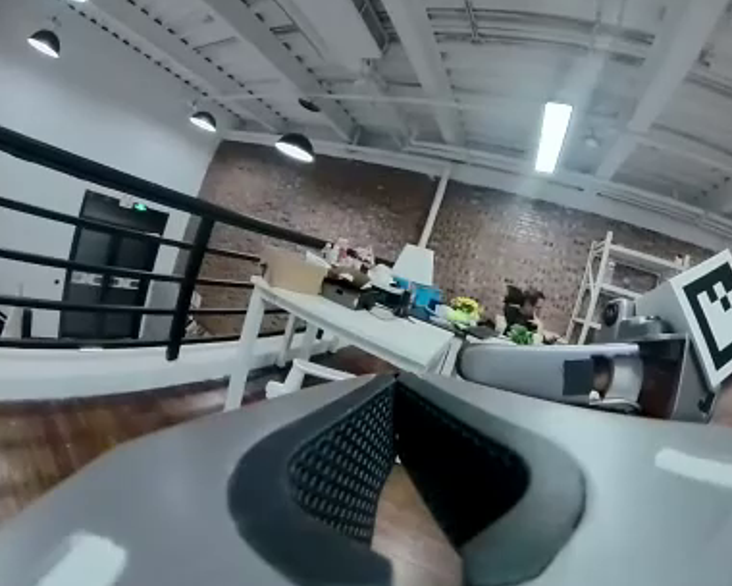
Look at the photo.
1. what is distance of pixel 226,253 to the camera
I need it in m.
1.61
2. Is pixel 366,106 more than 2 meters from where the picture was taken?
Yes.
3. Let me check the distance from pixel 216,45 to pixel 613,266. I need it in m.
5.96
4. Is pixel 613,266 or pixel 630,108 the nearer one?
pixel 630,108
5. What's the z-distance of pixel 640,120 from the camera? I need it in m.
1.45
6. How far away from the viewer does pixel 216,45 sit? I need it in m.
3.06
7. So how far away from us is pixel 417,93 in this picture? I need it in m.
2.95
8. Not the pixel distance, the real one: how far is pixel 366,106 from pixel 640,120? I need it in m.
3.50
